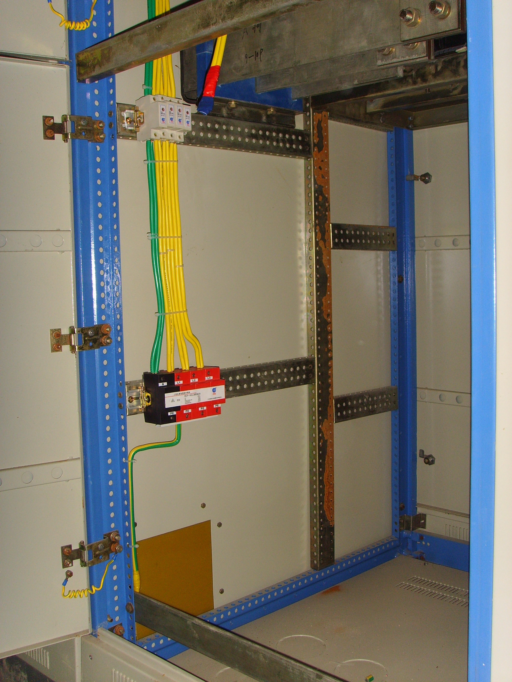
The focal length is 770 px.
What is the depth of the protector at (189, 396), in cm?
143.5
